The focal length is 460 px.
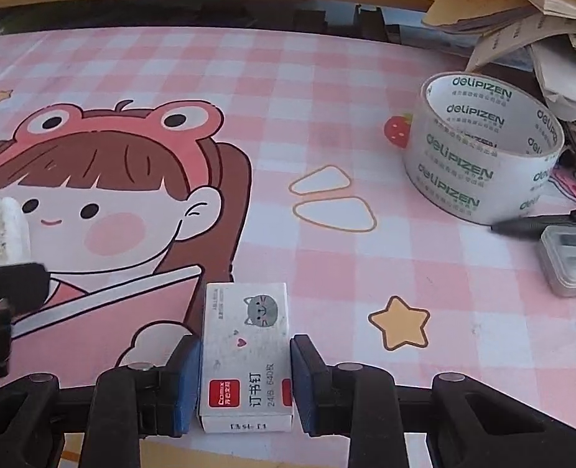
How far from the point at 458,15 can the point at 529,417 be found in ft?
1.113

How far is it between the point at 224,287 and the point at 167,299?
0.143ft

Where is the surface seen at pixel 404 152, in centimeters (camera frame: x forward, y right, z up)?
(25.9, 6.7, 4.6)

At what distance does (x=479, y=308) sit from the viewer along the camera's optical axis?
0.608 feet

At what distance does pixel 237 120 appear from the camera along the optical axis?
0.274 meters

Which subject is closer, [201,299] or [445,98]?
[201,299]

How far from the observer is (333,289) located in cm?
19.1

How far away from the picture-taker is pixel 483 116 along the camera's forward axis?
256 mm

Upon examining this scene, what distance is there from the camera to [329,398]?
0.306 ft

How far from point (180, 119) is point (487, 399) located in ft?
0.799

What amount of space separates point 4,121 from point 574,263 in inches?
14.05

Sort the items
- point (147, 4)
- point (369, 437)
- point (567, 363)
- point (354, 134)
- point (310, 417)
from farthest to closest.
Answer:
point (147, 4), point (354, 134), point (567, 363), point (310, 417), point (369, 437)

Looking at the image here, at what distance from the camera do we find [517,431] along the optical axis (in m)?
0.070

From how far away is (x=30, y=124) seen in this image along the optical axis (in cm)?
27.2

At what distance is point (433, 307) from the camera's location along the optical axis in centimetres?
18.5

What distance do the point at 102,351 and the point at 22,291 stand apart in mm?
39

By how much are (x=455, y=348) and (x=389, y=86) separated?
0.672ft

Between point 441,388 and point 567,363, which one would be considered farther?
point 567,363

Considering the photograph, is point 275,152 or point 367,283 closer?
point 367,283

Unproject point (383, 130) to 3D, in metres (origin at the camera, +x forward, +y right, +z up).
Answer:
(0.272, 0.058, 0.062)

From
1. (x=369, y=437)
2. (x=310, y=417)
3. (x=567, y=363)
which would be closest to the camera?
(x=369, y=437)

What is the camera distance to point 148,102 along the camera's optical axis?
0.940ft

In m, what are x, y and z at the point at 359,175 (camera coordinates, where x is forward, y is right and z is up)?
(0.241, 0.038, 0.030)
